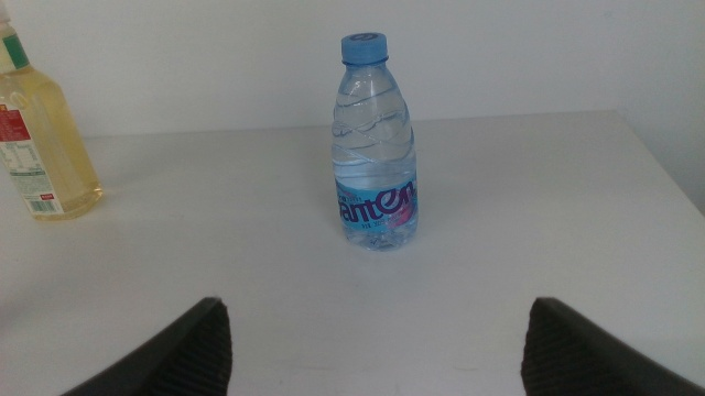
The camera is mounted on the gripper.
In real life, the bottle seen at (372, 150) is about 16.8 cm long.
Side to side, the width of the bottle seen at (372, 150) is about 6.0 cm.
The camera sees the bottle seen at (372, 150) at a depth of 35.6 cm.
